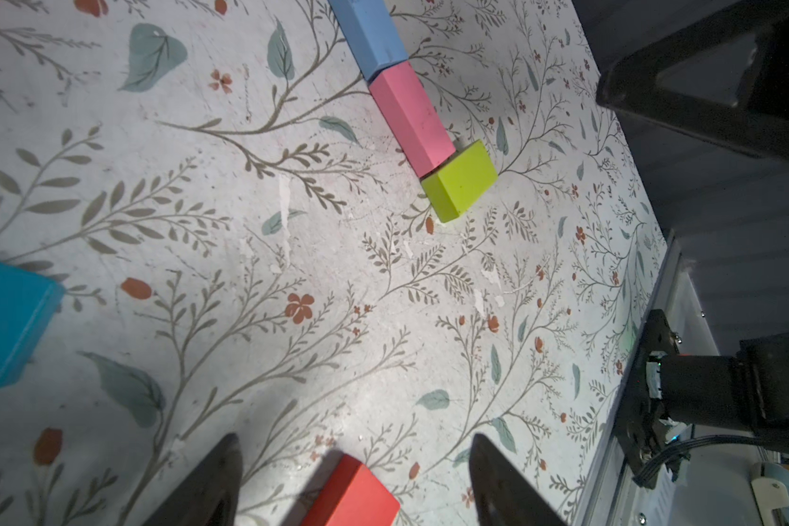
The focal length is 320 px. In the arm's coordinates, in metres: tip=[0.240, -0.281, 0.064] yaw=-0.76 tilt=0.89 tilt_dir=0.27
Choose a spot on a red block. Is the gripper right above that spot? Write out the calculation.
Red block: at (346, 523)
Going straight down, the gripper lands at: (292, 424)
Error right in the image ≈ 0.018 m
Error up in the image ≈ -0.034 m
Image right, in the arm's axes = (cos(yaw), sin(yaw)) = (cos(-0.76), sin(-0.76)) = (0.725, -0.689)
Image up, in the arm's axes = (-sin(yaw), cos(yaw)) = (0.689, 0.725)
Move = error right × image right + error up × image up = 0.018 × (0.725, -0.689) + (-0.034) × (0.689, 0.725) = (-0.010, -0.037) m
New position = tip + move = (0.240, -0.281) + (-0.010, -0.037) = (0.230, -0.318) m
Distance to move = √((-0.010)² + (-0.037)²) = 0.038 m
Lined up (within 0.02 m)? 0.038 ≥ 0.02, so no
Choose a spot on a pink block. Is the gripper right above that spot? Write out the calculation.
Pink block: at (403, 101)
Going straight down, the gripper lands at: (292, 424)
Error right in the image ≈ 0.052 m
Error up in the image ≈ 0.163 m
Image right, in the arm's axes = (cos(yaw), sin(yaw)) = (cos(-0.76), sin(-0.76)) = (0.725, -0.689)
Image up, in the arm's axes = (-sin(yaw), cos(yaw)) = (0.689, 0.725)
Move = error right × image right + error up × image up = 0.052 × (0.725, -0.689) + 0.163 × (0.689, 0.725) = (0.150, 0.082) m
New position = tip + move = (0.240, -0.281) + (0.150, 0.082) = (0.390, -0.199) m
Distance to move = √(0.150² + 0.082²) = 0.171 m
Lined up (within 0.02 m)? 0.171 ≥ 0.02, so no
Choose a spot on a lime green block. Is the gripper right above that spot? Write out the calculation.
Lime green block: at (459, 182)
Going straight down, the gripper lands at: (292, 424)
Error right in the image ≈ 0.099 m
Error up in the image ≈ 0.128 m
Image right, in the arm's axes = (cos(yaw), sin(yaw)) = (cos(-0.76), sin(-0.76)) = (0.725, -0.689)
Image up, in the arm's axes = (-sin(yaw), cos(yaw)) = (0.689, 0.725)
Move = error right × image right + error up × image up = 0.099 × (0.725, -0.689) + 0.128 × (0.689, 0.725) = (0.160, 0.025) m
New position = tip + move = (0.240, -0.281) + (0.160, 0.025) = (0.400, -0.256) m
Distance to move = √(0.160² + 0.025²) = 0.162 m
Lined up (within 0.02 m)? 0.162 ≥ 0.02, so no
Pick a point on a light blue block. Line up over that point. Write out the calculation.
Light blue block: at (359, 9)
Going straight down, the gripper lands at: (292, 424)
Error right in the image ≈ 0.020 m
Error up in the image ≈ 0.205 m
Image right, in the arm's axes = (cos(yaw), sin(yaw)) = (cos(-0.76), sin(-0.76)) = (0.725, -0.689)
Image up, in the arm's axes = (-sin(yaw), cos(yaw)) = (0.689, 0.725)
Move = error right × image right + error up × image up = 0.020 × (0.725, -0.689) + 0.205 × (0.689, 0.725) = (0.156, 0.135) m
New position = tip + move = (0.240, -0.281) + (0.156, 0.135) = (0.396, -0.146) m
Distance to move = √(0.156² + 0.135²) = 0.206 m
Lined up already (within 0.02 m)? 0.206 ≥ 0.02, so no
